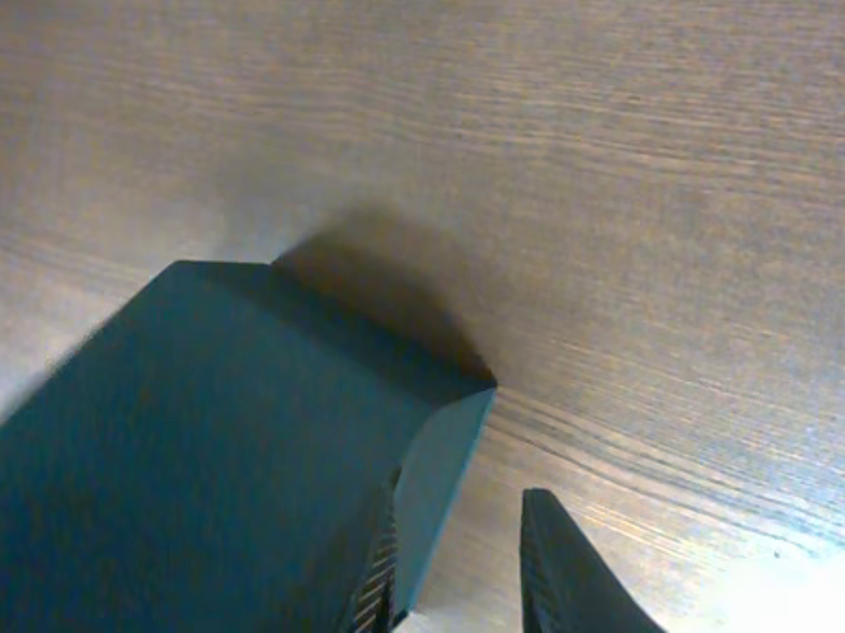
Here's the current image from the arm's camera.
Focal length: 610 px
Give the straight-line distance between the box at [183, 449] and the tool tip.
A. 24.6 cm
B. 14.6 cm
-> A. 24.6 cm
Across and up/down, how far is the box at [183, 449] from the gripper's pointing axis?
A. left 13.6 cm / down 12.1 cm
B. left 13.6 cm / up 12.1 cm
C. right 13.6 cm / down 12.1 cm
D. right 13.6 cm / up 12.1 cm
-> A. left 13.6 cm / down 12.1 cm
